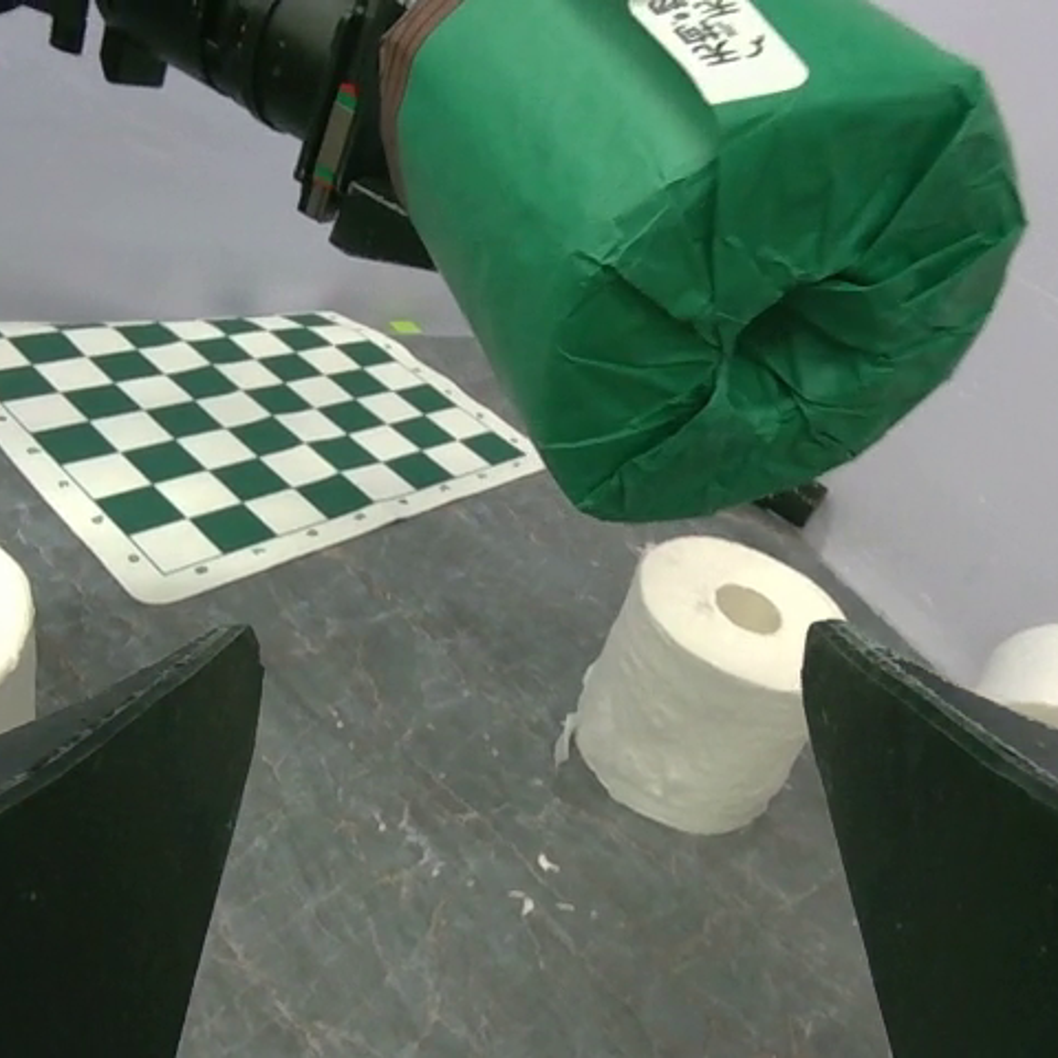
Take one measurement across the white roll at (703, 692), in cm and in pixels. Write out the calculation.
Actual size ≈ 14.4 cm
Opposite edges: (645, 813), (768, 557)
Apparent size = sqrt((768 - 645)^2 + (813 - 557)^2) = 284 px
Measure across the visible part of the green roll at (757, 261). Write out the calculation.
Actual size ≈ 12.2 cm
Opposite edges: (435, 261), (1008, 261)
Apparent size = 1008 - 435 = 573 px
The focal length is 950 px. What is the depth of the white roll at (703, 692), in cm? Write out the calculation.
Depth = focal length * actual size / apparent size = 950 * 14.4 / 284 = 48.2 cm
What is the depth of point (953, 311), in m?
0.199
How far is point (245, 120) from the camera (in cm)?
72.6
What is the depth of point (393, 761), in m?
0.453
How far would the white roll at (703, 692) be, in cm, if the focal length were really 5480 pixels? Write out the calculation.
Depth = focal length * actual size / apparent size = 5480 * 14.4 / 284 = 277.9 cm
